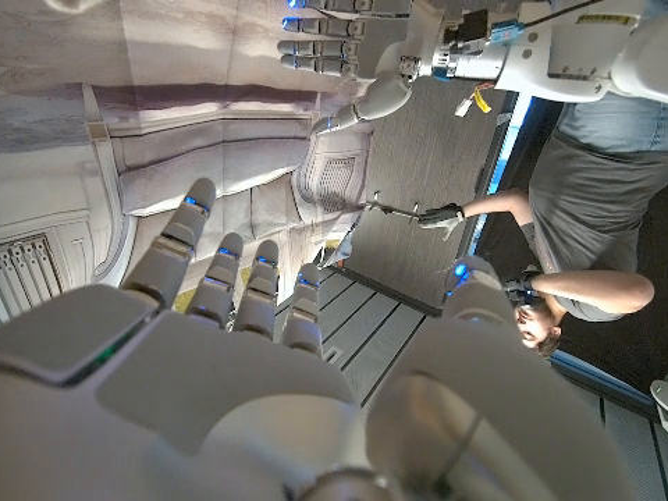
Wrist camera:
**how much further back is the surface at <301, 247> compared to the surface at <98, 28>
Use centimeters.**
64 cm

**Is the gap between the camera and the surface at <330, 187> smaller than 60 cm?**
no

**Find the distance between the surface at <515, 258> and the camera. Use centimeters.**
243 cm

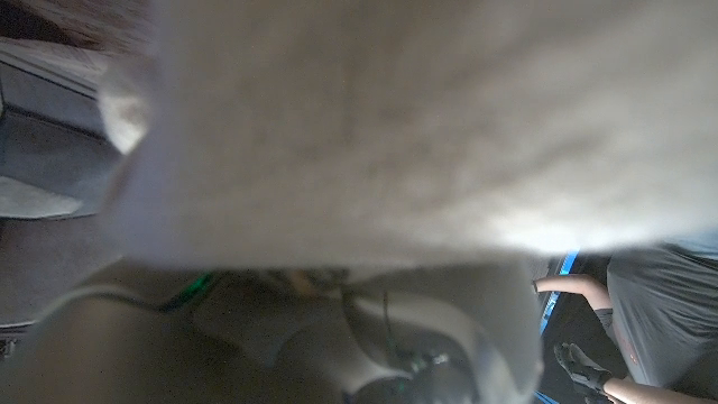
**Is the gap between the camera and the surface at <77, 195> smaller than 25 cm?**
no

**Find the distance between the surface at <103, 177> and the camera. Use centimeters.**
39 cm

